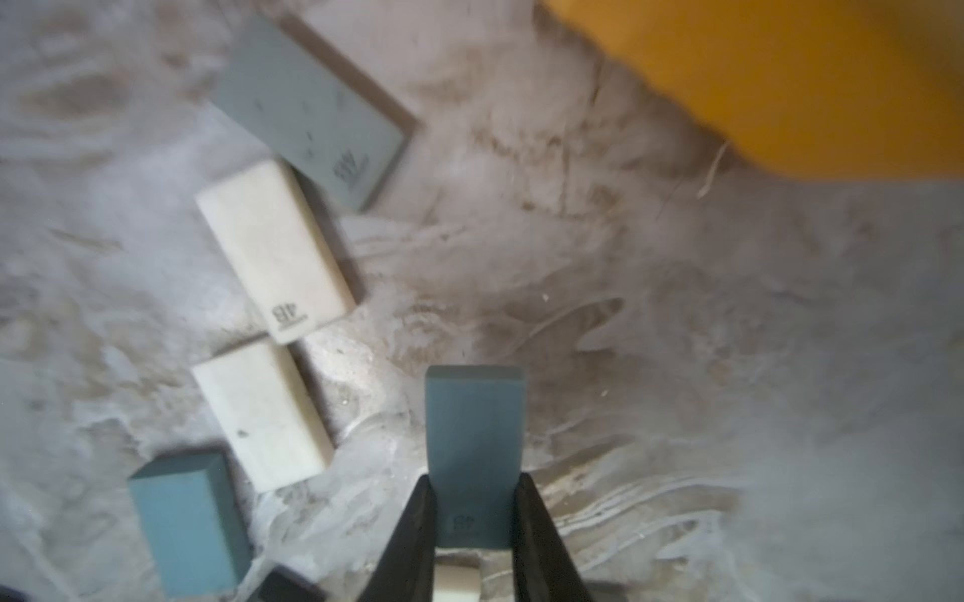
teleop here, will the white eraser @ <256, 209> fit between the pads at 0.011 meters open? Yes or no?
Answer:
no
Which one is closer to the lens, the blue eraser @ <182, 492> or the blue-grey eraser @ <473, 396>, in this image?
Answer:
the blue-grey eraser
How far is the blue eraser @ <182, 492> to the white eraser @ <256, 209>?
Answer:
0.088 meters
